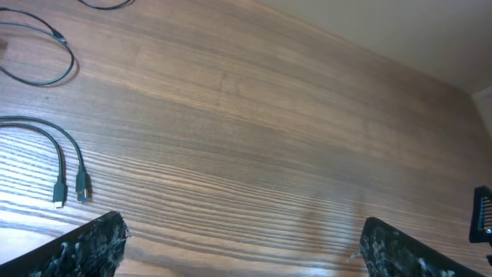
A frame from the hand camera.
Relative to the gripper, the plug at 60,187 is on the left.
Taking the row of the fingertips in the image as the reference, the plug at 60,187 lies above it.
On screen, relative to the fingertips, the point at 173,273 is lower.
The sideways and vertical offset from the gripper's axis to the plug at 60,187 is 24.1 cm to the left and 12.4 cm down.
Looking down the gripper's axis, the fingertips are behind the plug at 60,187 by 18.8 cm.
